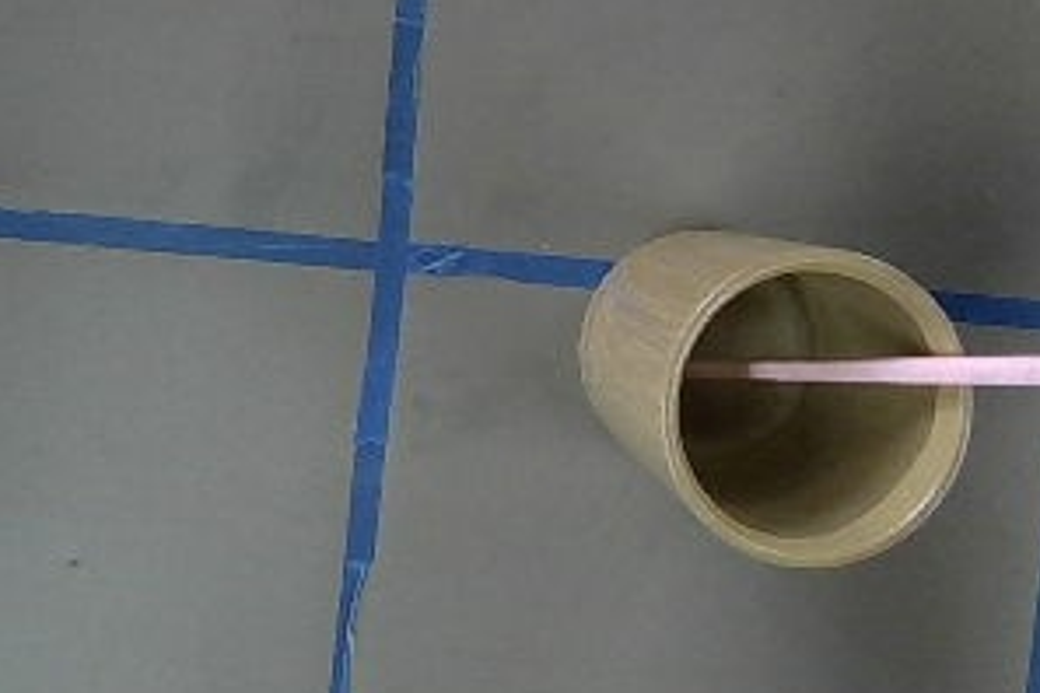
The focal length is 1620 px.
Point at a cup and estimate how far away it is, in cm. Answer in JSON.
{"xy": [810, 474], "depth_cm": 47.6}
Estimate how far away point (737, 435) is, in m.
0.530
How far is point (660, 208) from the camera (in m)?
0.538
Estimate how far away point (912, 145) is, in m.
0.544
